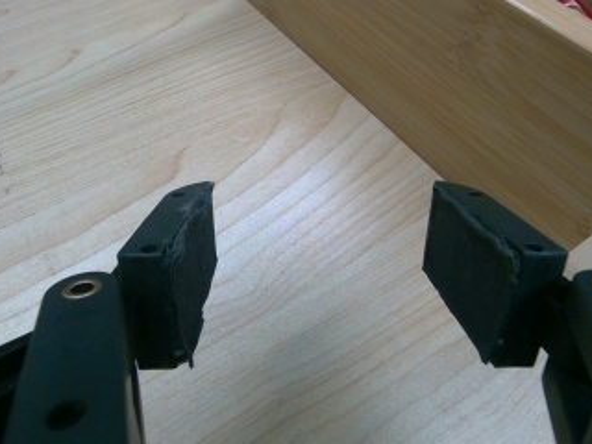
Which is closer to where the photo was taken from, point x=41, y=267 or point x=570, y=158? Use a full sentence.
Out of point x=41, y=267 and point x=570, y=158, closest to the camera is point x=570, y=158.

Which is closer to where the photo was taken from, point x=444, y=93 or point x=424, y=391? Use a full sentence.
Out of point x=444, y=93 and point x=424, y=391, closest to the camera is point x=424, y=391.

Which is closer to where the photo was taken from, point x=84, y=228 or the box wall near x=494, y=91? Use a full sentence.
Out of point x=84, y=228 and the box wall near x=494, y=91, closest to the camera is the box wall near x=494, y=91.

Check: point x=561, y=171 nearer than 5.1 cm to camera?
No.

How much distance separates the camera from point x=387, y=372? Tell me briefly.
The z-distance from the camera to point x=387, y=372 is 13.2 cm.

